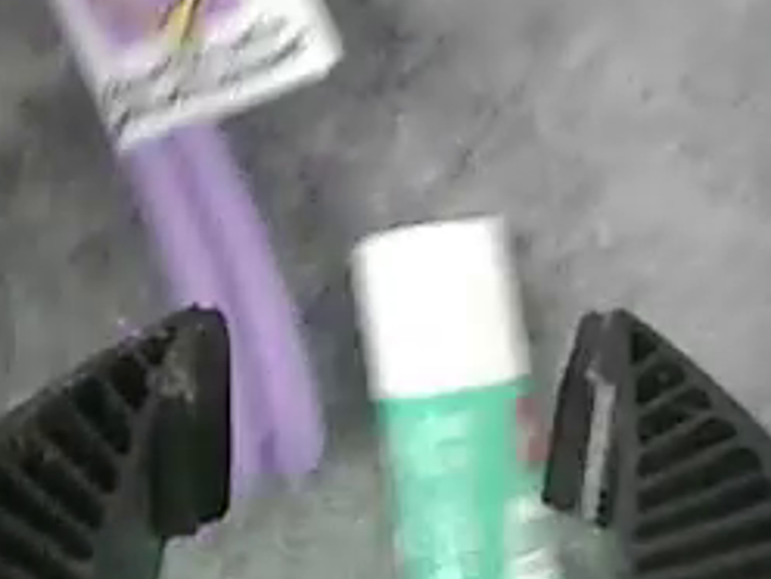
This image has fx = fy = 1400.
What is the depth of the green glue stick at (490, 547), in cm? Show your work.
True size ≈ 1.9 cm
Edges: (401, 561), (552, 538)
Apparent size = √((552 − 401)² + (561 − 538)²) = 153 px
Distance = focal length × true size ÷ apparent size = 1400 × 1.9 ÷ 153 = 17.4 cm
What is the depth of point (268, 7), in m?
0.198
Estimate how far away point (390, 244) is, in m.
0.184
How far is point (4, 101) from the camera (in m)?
0.197
